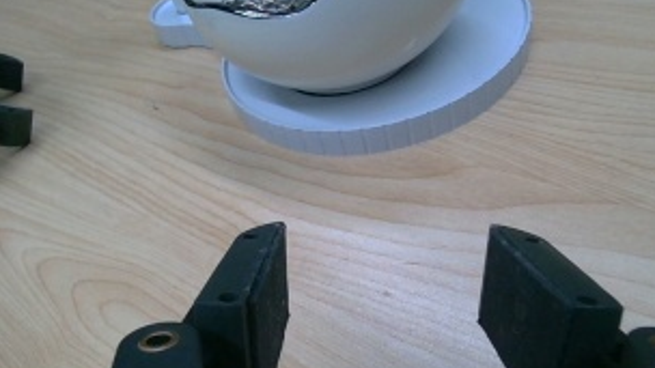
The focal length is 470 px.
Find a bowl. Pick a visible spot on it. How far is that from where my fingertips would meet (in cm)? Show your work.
Where the fingertips would meet: pixel (385, 272), depth ~ 11.2 cm
Bowl: pixel (328, 48), depth ~ 17.8 cm
Ahead = object depth - fingertip depth = 17.8 - 11.2 = 6.6 cm
Right of the fingertips ~ -1.6 cm
Down from the fingertips ~ -8.1 cm
Straight-line distance = sqrt(ahead**2 + right**2 + down**2) = sqrt(6.6**2 + (-1.6)**2 + (-8.1)**2) = 10.6 cm
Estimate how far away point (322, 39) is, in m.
0.174
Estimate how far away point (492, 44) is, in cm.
22.4
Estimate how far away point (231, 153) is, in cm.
23.8
